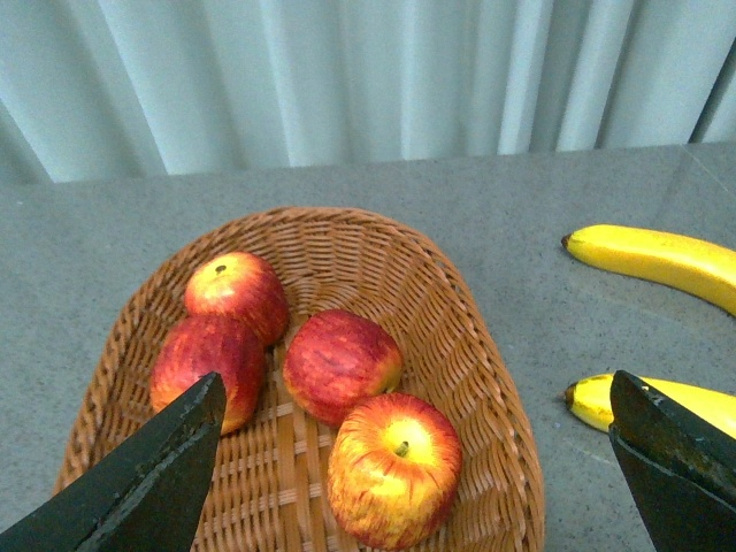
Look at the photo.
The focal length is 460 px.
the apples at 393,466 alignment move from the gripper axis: right 0.3 centimeters, then down 11.1 centimeters
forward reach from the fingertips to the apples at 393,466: 6.5 centimeters
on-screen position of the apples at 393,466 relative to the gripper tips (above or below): below
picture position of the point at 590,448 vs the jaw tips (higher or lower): lower
